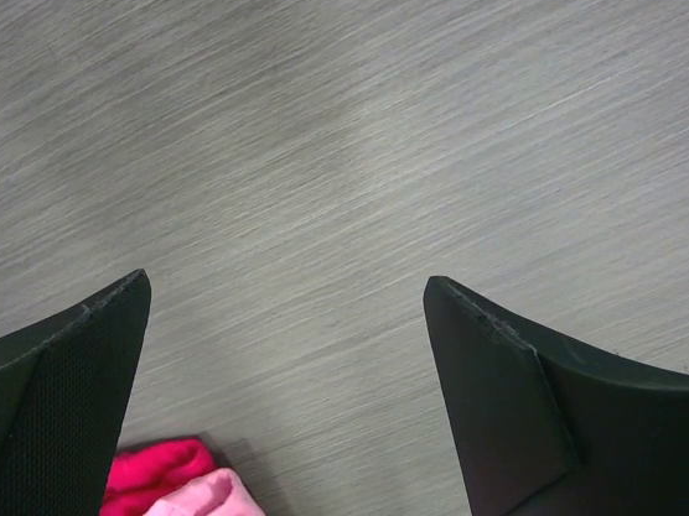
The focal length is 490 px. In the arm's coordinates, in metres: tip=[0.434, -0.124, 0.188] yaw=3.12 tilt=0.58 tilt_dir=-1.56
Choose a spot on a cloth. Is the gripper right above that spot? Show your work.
Cloth: at (143, 475)
Going straight down, the gripper lands at: (300, 171)
Error right in the picture ≈ -0.127 m
Error up in the picture ≈ -0.246 m
Picture right, in the arm's axes = (cos(yaw), sin(yaw)) = (cos(3.12), sin(3.12)) = (-1.000, 0.022)
Picture up, in the arm's axes = (-sin(yaw), cos(yaw)) = (-0.022, -1.000)
Move = error right · picture right + error up · picture up = -0.127 · (-1.000, 0.022) + (-0.246) · (-0.022, -1.000) = (0.132, 0.243) m
Goal = tip + move = (0.434, -0.124) + (0.132, 0.243) = (0.566, 0.119) m
Length of the move = √(0.132² + 0.243²) = 0.277 m
Lined up (within 0.02 m)? 0.277 ≥ 0.02, so no
